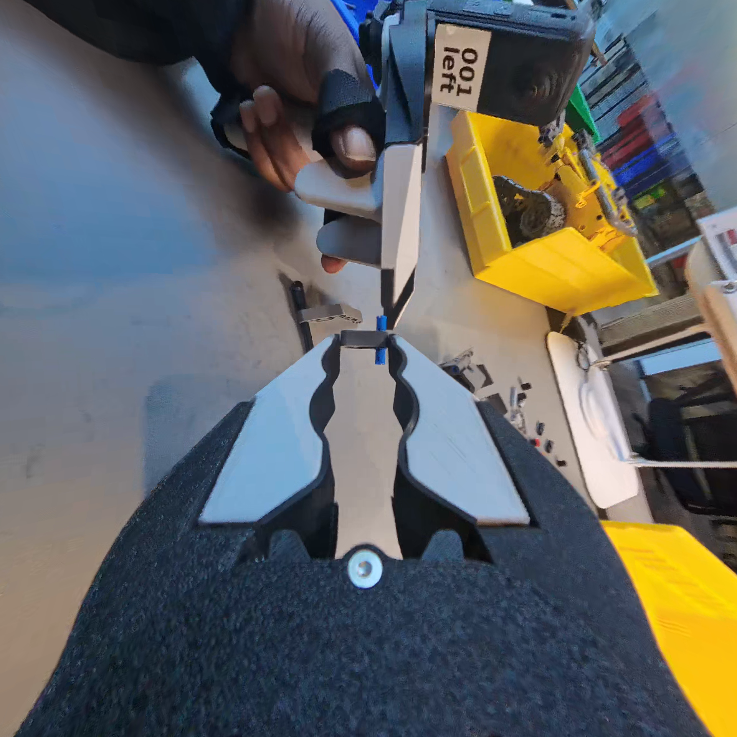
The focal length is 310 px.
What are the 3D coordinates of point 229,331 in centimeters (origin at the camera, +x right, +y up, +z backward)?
(-7.8, 2.1, -17.4)

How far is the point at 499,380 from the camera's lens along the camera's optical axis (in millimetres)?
322

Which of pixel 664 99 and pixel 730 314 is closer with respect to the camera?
pixel 730 314

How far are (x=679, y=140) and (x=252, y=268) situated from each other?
5234mm

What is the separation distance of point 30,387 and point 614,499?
0.54 meters

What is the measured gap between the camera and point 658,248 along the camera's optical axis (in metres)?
4.06

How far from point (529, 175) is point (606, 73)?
230.51 inches

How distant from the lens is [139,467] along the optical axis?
134 millimetres

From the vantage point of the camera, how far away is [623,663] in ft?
0.15

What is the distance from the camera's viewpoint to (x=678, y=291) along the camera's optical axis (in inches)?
196.10

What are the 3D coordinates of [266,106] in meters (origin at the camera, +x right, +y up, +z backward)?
(-0.054, 0.140, -0.165)

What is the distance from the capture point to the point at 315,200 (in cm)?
14.3

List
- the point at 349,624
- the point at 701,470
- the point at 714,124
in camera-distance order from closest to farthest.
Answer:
the point at 349,624
the point at 701,470
the point at 714,124

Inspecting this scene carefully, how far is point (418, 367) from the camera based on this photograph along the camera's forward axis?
0.362 ft

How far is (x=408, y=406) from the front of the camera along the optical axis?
0.10 metres

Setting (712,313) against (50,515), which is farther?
(712,313)

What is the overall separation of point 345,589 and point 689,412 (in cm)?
307.7

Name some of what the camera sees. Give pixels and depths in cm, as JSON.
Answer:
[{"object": "black axle", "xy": [299, 298], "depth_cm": 20.0}, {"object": "short dark grey beam", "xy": [361, 339], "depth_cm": 14.4}, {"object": "blue pin", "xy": [380, 357], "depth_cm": 15.1}, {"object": "white board", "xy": [590, 418], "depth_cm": 40.9}]
